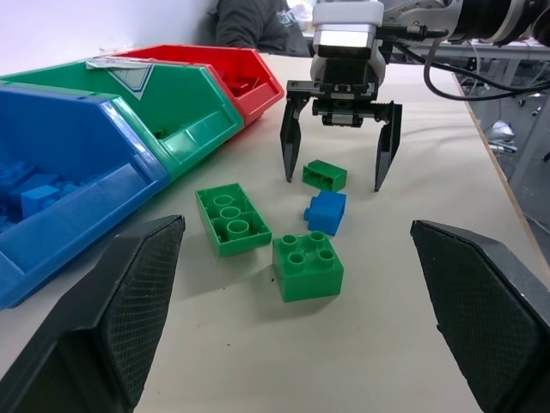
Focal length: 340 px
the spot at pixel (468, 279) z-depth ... 74 millimetres.
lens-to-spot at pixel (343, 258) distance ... 209 millimetres.
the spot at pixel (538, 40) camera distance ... 306 millimetres.
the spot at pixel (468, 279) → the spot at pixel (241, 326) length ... 119 millimetres.
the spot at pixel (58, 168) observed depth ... 262 millimetres.
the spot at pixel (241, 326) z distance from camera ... 168 millimetres.
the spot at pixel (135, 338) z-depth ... 67 millimetres.
